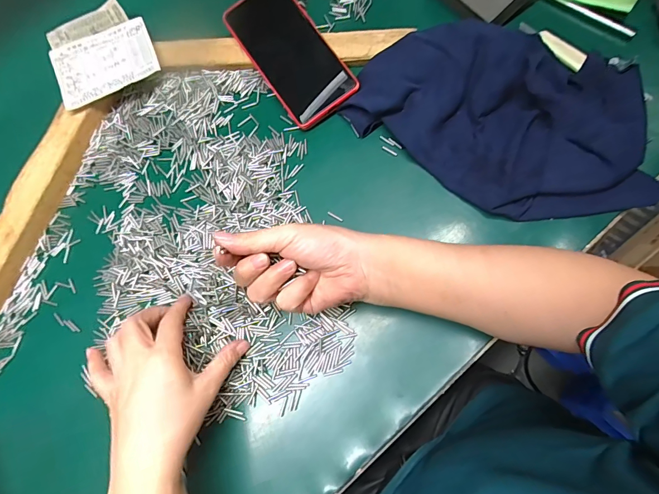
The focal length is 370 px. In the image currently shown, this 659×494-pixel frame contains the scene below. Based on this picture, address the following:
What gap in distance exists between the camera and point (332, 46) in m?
0.411

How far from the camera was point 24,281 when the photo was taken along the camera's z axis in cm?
40.0

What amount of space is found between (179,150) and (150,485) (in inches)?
12.41

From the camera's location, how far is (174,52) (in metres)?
0.438

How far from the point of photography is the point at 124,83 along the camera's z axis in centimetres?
41.8

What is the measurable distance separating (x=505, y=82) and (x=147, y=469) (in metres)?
0.439

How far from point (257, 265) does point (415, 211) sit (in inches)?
6.35

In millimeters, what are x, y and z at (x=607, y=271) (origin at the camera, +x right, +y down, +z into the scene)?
(199, 18, 255)

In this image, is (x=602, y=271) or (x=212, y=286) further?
(x=212, y=286)

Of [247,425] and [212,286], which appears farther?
[212,286]

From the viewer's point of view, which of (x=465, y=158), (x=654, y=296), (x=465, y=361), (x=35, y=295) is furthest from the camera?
(x=35, y=295)

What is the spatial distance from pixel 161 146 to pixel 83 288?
0.169 metres

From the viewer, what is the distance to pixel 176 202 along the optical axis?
0.401 metres

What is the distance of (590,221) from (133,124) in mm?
478

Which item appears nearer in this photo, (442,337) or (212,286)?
(442,337)

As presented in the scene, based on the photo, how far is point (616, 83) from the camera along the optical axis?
34.7 cm

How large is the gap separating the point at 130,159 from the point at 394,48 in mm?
305

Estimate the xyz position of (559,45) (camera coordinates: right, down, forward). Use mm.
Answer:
(237, -206, 376)

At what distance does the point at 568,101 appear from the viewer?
0.338 meters

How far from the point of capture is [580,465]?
20.0cm

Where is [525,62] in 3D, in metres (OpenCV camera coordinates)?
(0.183, -0.172, 0.342)

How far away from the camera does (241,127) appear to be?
0.416 meters

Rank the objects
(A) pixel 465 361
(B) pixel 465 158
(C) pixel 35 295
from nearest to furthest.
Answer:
(A) pixel 465 361 < (B) pixel 465 158 < (C) pixel 35 295
